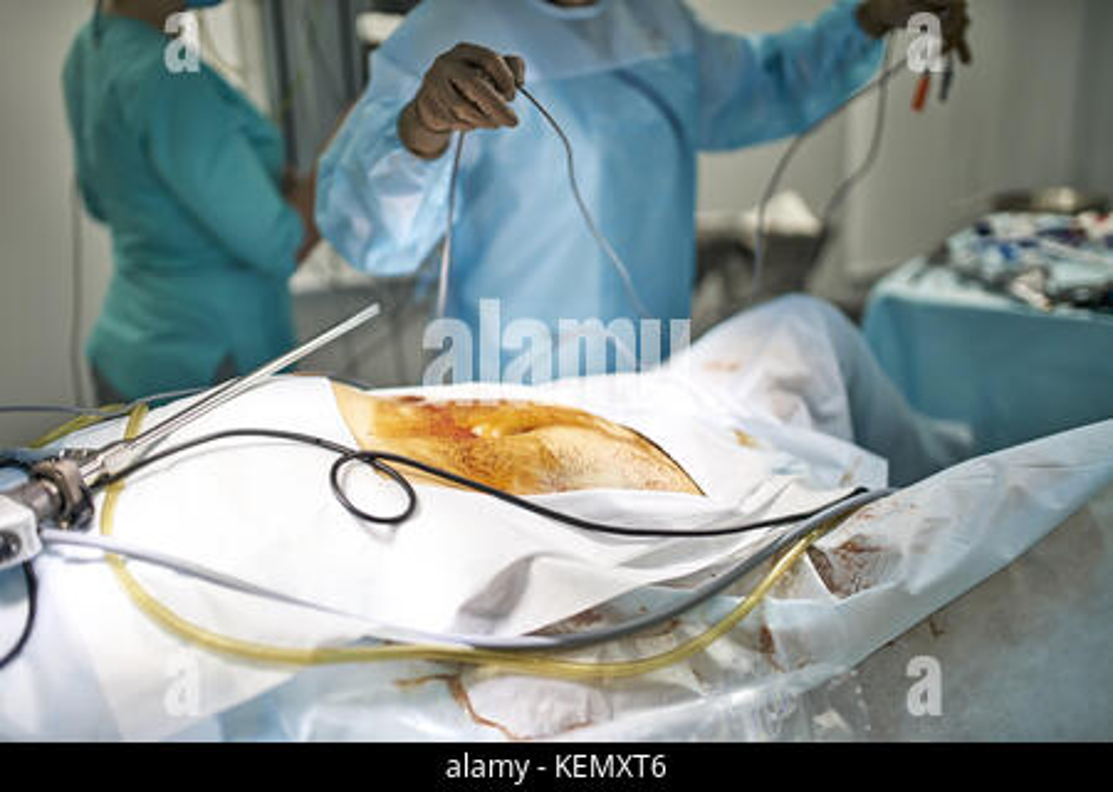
How far away from the viewer does the green surgical scrub sit, in metres? Number only. -> 1.47
Check whether the distance from the camera to the white cord at pixel (575, 194) exceeds 3 m. -> no
Say the depth of the surgeon's sleeve at pixel (382, 181). In metres, please. Number only. -> 1.31
Which is closer to where the photo was taken from, pixel (162, 3) or pixel (691, 610)? -> pixel (691, 610)
Please report the distance between the lens and pixel (186, 191). In metres, please. Number only. -> 1.43
How far off is pixel (513, 194) from whoever took this picture, in metres? Number only. -> 1.48
